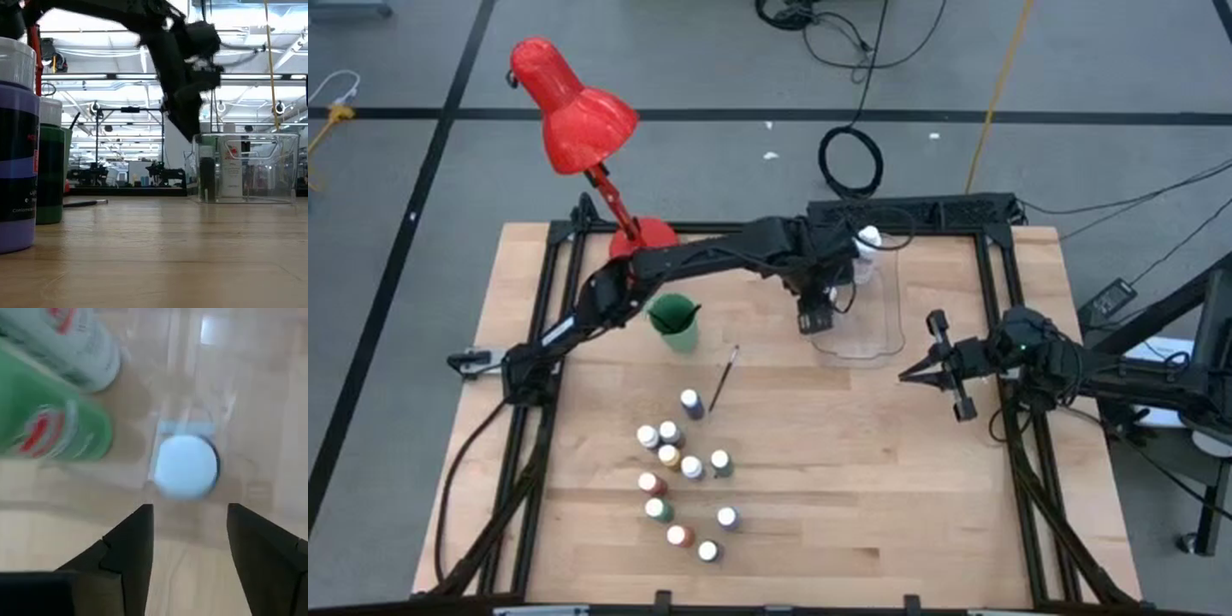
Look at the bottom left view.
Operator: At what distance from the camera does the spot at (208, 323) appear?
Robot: about 20.5 cm
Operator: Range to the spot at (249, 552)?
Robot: about 8.3 cm
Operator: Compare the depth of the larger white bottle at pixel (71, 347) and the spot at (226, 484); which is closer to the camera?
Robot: the larger white bottle at pixel (71, 347)
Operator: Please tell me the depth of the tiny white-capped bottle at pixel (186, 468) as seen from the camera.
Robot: about 10.5 cm
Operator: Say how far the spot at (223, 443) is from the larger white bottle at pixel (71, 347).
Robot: about 11.9 cm
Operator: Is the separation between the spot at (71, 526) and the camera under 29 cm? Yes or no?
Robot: yes
